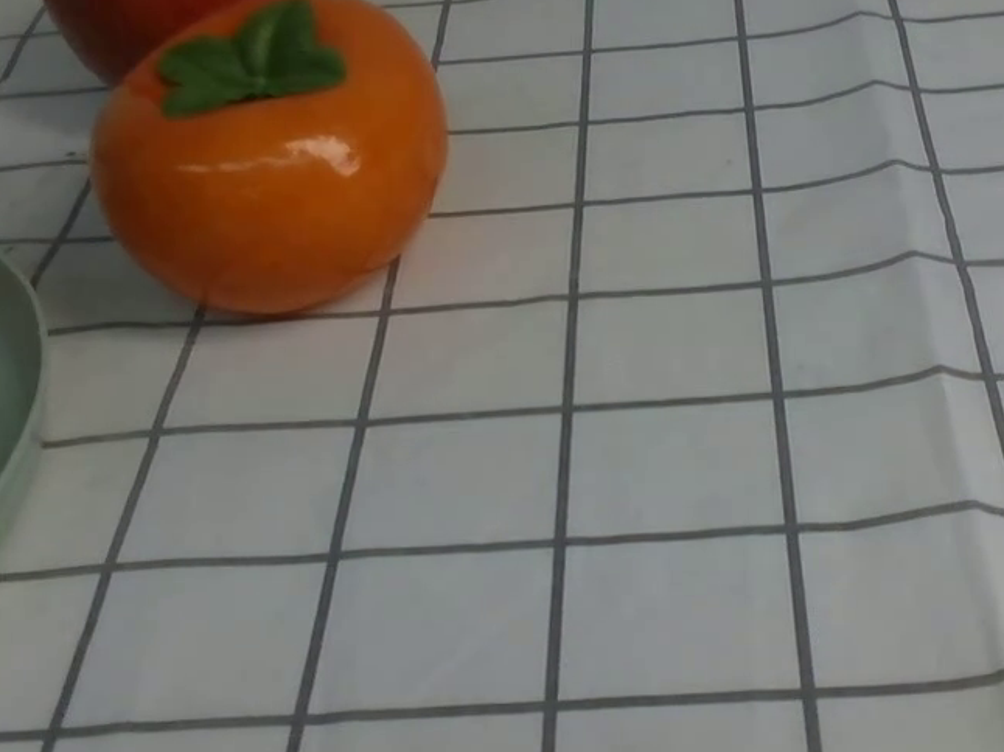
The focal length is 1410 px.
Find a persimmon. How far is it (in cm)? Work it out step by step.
Pixel: (268, 132)
Edges: (123, 246), (429, 62)
Apparent size = √((429 − 123)² + (246 − 62)²) = 357 px
Actual size ≈ 8.4 cm
Distance from the camera = focal length × actual size ÷ apparent size = 1410 × 8.4 ÷ 357 = 33.2 cm
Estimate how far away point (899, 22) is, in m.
0.424
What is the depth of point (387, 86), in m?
0.328
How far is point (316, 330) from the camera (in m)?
0.347
